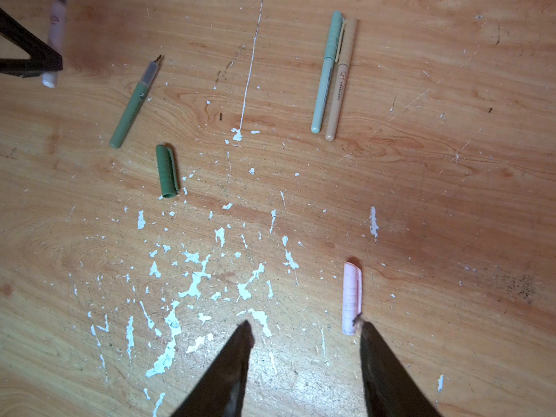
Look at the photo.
Which way does the pale pink cap located at (x=352, y=298) slide in the picture if it's pulled away from the dark green cap located at (x=167, y=171), left or right? Answer: right
Which way would a fan aimed from the pale pink cap located at (x=352, y=298) at the dark green cap located at (x=167, y=171) push the air, right or left as seen by the camera? Answer: left
With image rows numbered from the top starting at zero, is the row number of the pale pink cap located at (x=352, y=298) smaller than that of the dark green cap located at (x=167, y=171)? Answer: no
